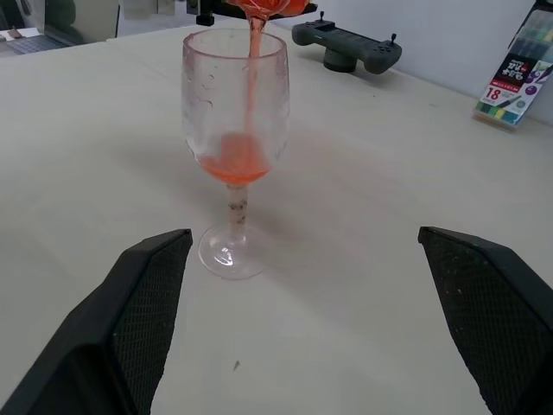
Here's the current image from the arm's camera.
Input: Hey, which is nearer the camera, pixel (258, 156) or pixel (415, 88)?
Output: Between pixel (258, 156) and pixel (415, 88), the lens is nearest to pixel (258, 156).
Input: Now determine: pixel (320, 257) or pixel (220, 102), which is farther from the camera?
Output: Given pixel (320, 257) and pixel (220, 102), the farther one from the lens is pixel (320, 257).
Input: In this photo, does pixel (144, 67) lie less than 40 in from the point the shot was taken from? (yes/no)
Output: Yes.
Input: What's the depth of pixel (491, 327) in this frame?
Output: The depth of pixel (491, 327) is 3 in.
Input: How far is pixel (144, 67) to pixel (258, 156)?
Output: Measured point to point, pixel (144, 67) and pixel (258, 156) are 19 in apart.
Input: Determine the distance from pixel (415, 88) to pixel (528, 346).
Output: The estimated distance from pixel (528, 346) to pixel (415, 88) is 26 in.
